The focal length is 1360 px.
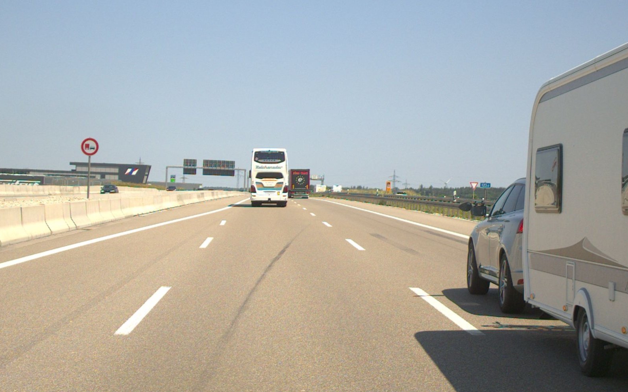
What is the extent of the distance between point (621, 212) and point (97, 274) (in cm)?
1313

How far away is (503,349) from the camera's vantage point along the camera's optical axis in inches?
492

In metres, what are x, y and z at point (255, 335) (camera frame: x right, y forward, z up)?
(-0.58, 13.47, -1.38)

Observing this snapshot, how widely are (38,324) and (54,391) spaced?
177 inches

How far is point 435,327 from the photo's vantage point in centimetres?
1447

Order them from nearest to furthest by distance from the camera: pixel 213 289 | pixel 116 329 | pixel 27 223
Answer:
pixel 116 329 < pixel 213 289 < pixel 27 223

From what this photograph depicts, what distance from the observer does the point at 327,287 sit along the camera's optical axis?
19.6 meters

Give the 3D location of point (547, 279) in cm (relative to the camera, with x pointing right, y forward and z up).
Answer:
(246, 1438, -88)

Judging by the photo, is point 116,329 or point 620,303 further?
point 116,329

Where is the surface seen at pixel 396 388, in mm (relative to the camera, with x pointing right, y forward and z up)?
(611, 10073, -1419)

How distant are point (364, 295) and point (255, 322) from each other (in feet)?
12.7

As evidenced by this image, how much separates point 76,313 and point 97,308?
0.55 metres

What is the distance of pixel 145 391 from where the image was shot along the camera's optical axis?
9.79 metres

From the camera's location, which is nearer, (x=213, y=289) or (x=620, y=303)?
(x=620, y=303)

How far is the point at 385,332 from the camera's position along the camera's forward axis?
1380 cm

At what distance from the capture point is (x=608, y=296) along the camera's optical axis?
10.2 meters

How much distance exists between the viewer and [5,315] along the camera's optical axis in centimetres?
1496

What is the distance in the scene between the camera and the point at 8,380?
10267mm

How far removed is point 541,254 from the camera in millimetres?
14486

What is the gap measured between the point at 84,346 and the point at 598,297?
15.2ft

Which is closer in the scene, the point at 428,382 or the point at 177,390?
the point at 177,390

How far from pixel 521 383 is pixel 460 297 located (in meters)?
7.86

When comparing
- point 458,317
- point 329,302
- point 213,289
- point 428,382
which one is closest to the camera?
point 428,382
